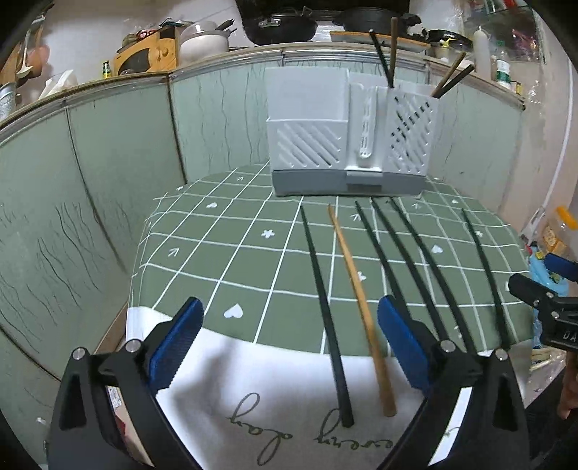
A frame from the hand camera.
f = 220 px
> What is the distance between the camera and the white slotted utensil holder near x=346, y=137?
258 mm
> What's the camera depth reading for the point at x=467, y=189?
593 mm
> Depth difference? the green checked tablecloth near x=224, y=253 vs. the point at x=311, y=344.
77 mm
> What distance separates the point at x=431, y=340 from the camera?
69 mm
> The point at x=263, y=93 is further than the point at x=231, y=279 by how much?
400 mm
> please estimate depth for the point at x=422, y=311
153 mm
